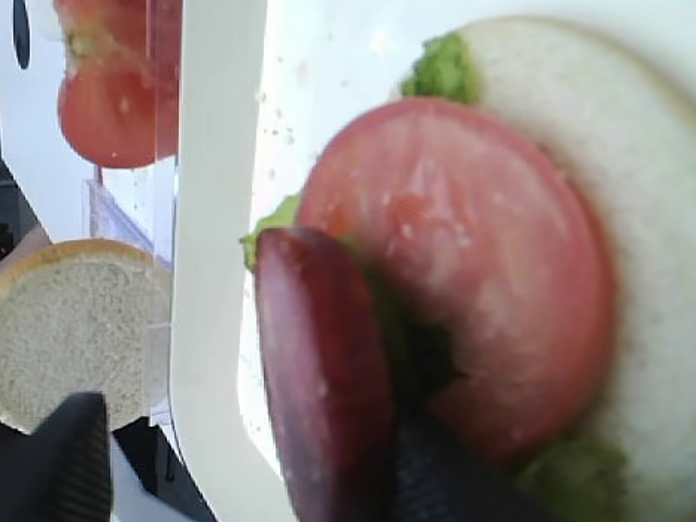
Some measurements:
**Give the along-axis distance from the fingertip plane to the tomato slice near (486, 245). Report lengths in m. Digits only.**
0.006

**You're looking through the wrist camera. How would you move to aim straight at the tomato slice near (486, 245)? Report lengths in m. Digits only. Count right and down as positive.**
0.038, -0.034

